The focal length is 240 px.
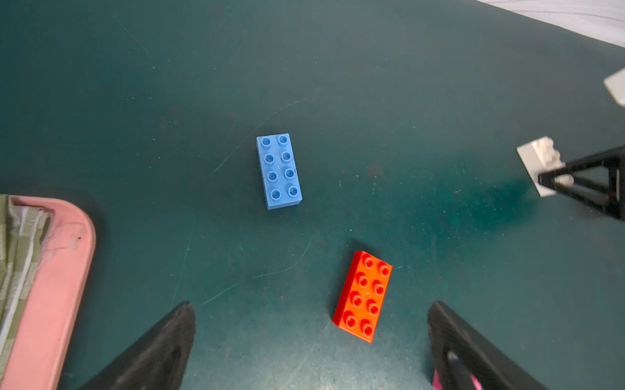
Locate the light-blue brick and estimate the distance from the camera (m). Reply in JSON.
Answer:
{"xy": [278, 171], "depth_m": 0.218}

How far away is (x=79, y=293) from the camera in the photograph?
0.18m

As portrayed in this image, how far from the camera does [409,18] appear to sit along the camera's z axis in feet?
1.07

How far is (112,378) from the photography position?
62 millimetres

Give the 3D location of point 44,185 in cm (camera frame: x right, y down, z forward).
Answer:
(-22.1, -0.7, 19.3)

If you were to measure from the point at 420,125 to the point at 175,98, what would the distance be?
0.28 m

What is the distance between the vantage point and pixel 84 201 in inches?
7.76

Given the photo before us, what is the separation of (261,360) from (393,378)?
11.8cm

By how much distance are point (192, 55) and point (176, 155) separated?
11.1 cm

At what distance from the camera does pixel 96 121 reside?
21.0 cm

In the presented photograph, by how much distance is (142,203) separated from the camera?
0.20 metres

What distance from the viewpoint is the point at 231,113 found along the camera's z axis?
243 mm

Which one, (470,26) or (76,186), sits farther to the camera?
(470,26)

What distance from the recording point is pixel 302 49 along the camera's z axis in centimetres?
27.8

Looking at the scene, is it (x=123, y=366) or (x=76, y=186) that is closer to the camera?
(x=123, y=366)

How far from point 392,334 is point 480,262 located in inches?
4.98

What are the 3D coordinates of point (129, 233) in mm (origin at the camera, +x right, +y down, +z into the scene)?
(-152, 29, 196)

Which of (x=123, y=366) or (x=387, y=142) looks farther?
(x=387, y=142)
